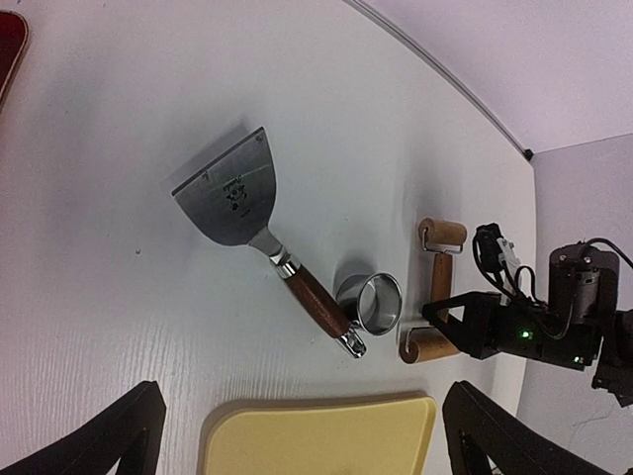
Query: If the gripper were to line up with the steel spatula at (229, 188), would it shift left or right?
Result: Left.
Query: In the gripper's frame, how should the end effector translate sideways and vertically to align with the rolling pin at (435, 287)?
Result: 0.158 metres to the right / 0.147 metres down.
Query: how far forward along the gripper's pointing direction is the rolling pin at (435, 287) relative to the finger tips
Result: Around 0.266 metres.
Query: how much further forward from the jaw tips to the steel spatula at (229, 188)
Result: Around 0.176 metres.
